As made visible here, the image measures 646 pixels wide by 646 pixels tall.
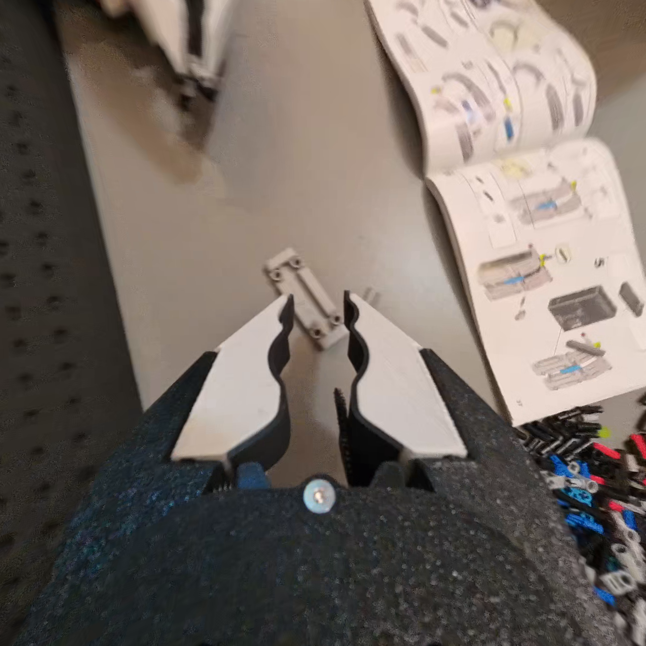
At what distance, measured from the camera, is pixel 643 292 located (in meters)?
0.19

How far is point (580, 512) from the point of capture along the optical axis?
17.2cm

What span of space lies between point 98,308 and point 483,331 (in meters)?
0.26

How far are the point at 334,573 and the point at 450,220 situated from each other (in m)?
0.20

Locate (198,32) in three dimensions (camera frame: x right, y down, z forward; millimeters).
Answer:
(-64, -149, 139)

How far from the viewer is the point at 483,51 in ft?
0.65

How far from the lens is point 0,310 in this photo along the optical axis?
164mm

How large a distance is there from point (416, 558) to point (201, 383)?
0.218 ft

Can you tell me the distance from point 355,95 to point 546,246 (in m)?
0.18

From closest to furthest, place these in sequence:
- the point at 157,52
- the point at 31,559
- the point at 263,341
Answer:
the point at 263,341 → the point at 31,559 → the point at 157,52

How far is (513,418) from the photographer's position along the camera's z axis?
0.18 meters

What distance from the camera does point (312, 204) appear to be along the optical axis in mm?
200

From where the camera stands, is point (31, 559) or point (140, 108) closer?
point (31, 559)

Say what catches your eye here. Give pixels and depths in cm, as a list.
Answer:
- open instruction booklet [524,209]: 18.8 cm

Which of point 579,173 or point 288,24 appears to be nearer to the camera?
point 579,173

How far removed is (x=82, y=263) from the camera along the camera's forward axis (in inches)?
6.92

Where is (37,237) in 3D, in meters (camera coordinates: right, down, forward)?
(-0.180, -0.054, 0.171)

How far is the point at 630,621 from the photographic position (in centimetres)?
16.0
